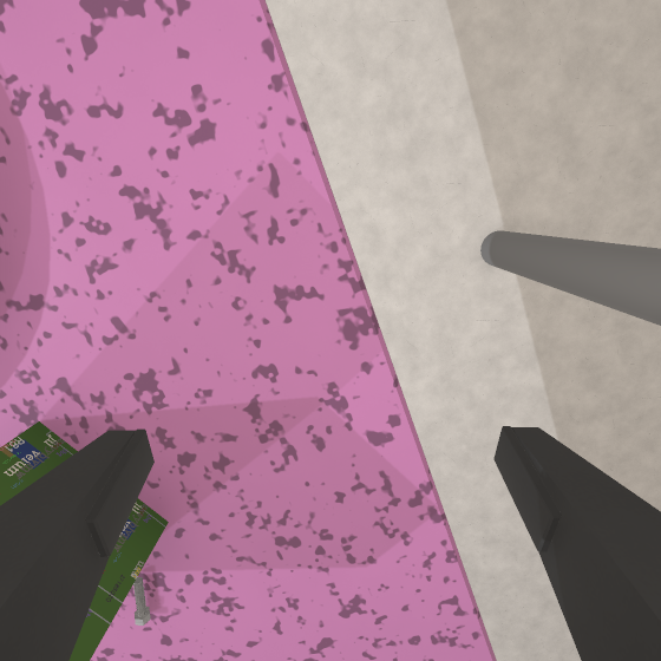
**Question:** What's the length of the vector from the surface at column 601, row 60 to the bolt located at column 141, row 603? I need it in m.
**Answer:** The distance is about 1.273 m.

**Question:** Would you say the bolt located at column 141, row 603 or the surface at column 601, row 60 is farther from the camera?
**Answer:** That's the surface at column 601, row 60.

**Question:** From where this photo was taken, how far away is the surface at column 152, row 63? I need it in m.
**Answer:** 0.164 m.

**Question:** Taking depth into account, what's the distance between the surface at column 152, row 63 and the surface at column 314, row 558? I need it in m.
**Answer:** Just about 0.246 m.

**Question:** Which object, the surface at column 299, row 372 or the surface at column 475, row 466, has more distance to the camera?
**Answer:** I'd go with the surface at column 475, row 466.

**Question:** need distance the surface at column 501, row 355 to the surface at column 164, row 76
I need it in m.
**Answer:** Best guess: 1.130 m.

